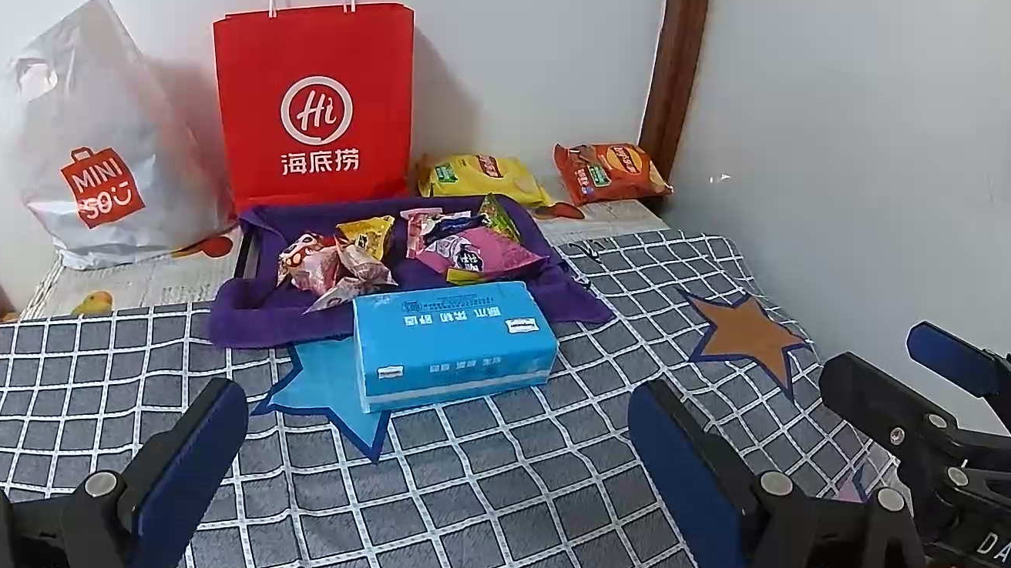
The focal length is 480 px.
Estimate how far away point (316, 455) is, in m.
0.323
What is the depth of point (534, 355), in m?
0.362
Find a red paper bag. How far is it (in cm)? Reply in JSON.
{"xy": [316, 101], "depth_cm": 51.7}
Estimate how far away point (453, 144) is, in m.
0.716
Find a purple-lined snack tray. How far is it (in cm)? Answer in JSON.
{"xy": [262, 316], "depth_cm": 39.5}
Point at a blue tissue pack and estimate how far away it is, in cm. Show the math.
Position in the image: (455, 343)
Endpoints: (356, 355), (553, 333)
Size in pixels = sqrt((553 - 356)**2 + (355 - 333)**2) = 198 px
Real size ~ 15.6 cm
Depth = focal length * real size / size in pixels = 480 * 15.6 / 198 = 37.8 cm
